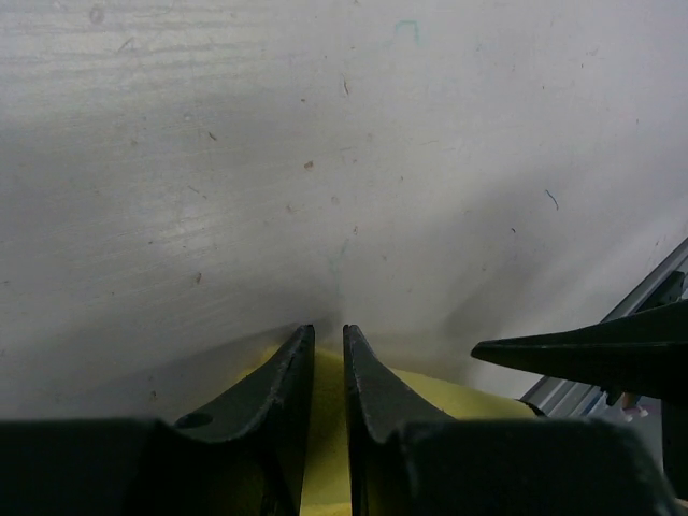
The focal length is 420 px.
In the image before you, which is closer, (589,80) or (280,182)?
(280,182)

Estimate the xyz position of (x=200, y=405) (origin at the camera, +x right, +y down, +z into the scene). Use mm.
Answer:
(-47, 45, 129)

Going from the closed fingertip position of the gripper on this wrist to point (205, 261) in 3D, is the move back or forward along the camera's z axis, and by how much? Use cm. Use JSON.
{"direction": "back", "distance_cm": 2.7}

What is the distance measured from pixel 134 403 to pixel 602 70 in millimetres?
306

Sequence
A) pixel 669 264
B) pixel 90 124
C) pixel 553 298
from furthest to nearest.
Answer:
pixel 669 264 > pixel 553 298 > pixel 90 124

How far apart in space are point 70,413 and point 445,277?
152mm

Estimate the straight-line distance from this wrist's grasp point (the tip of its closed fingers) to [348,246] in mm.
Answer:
32

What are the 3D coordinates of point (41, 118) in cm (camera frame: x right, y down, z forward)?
(-6.7, -3.1, 9.0)

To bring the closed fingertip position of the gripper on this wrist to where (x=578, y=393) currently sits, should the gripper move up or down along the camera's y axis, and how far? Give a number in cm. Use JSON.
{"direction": "down", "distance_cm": 8.7}

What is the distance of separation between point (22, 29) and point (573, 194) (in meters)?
0.282

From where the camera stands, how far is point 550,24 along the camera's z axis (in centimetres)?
21.1

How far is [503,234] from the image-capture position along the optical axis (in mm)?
225

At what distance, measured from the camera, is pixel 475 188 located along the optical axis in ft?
0.653

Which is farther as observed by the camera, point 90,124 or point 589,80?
point 589,80

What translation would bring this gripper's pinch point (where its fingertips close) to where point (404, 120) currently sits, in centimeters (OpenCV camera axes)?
(2.9, -7.8, 1.1)

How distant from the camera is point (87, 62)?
0.093 m

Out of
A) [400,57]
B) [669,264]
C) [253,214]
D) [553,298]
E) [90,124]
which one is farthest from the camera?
[669,264]

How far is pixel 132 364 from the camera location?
0.372 feet

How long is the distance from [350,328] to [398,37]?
0.104 metres

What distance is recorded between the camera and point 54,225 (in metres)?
0.095

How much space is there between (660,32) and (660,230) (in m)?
0.202

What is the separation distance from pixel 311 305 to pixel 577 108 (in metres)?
0.210

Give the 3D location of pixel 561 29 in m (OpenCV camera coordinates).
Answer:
(0.111, -0.123, 0.219)

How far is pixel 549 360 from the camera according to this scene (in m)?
0.162

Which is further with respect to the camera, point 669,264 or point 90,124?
point 669,264

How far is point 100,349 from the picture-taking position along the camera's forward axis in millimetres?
107

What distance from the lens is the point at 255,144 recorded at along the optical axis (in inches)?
4.84
